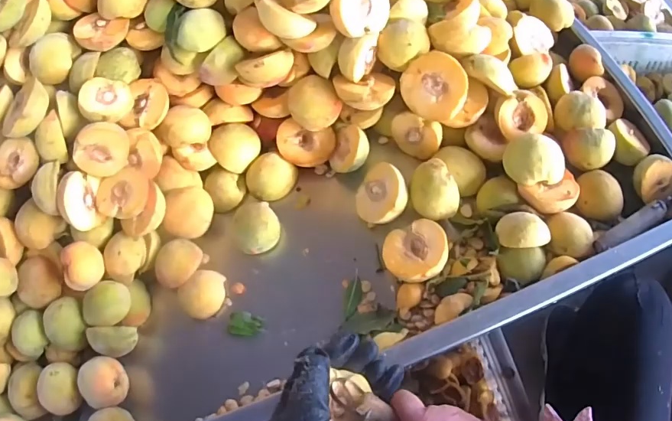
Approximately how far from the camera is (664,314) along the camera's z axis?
382 millimetres

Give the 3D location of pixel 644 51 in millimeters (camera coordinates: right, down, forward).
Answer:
(618, -366, 779)

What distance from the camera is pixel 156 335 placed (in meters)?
0.519

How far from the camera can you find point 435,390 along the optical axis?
594 mm

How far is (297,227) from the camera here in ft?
1.760

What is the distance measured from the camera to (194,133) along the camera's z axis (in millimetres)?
512

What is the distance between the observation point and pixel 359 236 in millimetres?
513

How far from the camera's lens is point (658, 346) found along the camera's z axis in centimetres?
36.6

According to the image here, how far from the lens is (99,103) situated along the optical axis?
44.4 cm

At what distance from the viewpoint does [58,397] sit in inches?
16.91

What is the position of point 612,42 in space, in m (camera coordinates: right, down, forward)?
(0.532, -0.365, 0.776)
